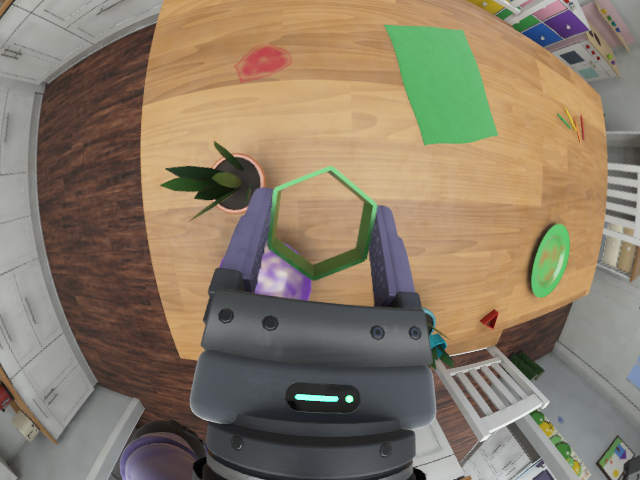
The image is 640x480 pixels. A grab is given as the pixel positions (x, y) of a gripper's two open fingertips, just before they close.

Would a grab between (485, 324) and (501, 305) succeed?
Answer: Yes

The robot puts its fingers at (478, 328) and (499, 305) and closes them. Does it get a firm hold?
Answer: Yes

